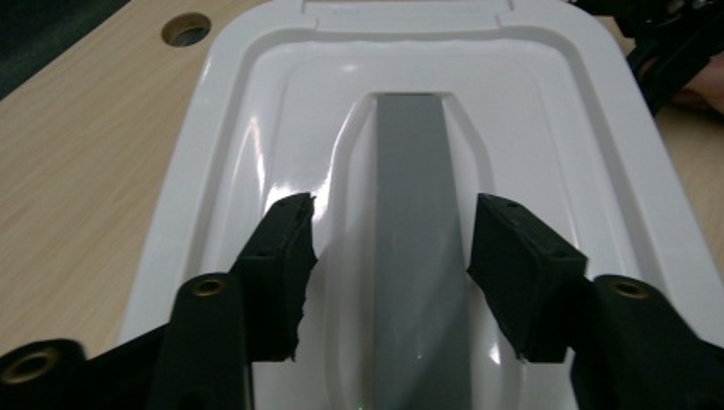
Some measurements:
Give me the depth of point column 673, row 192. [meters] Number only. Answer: 0.134
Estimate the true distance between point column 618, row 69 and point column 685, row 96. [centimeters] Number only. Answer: 19.2
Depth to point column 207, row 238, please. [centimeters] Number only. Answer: 12.4
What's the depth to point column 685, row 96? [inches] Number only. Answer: 11.4
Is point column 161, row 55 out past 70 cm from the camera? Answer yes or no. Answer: no
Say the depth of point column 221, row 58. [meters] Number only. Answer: 0.157
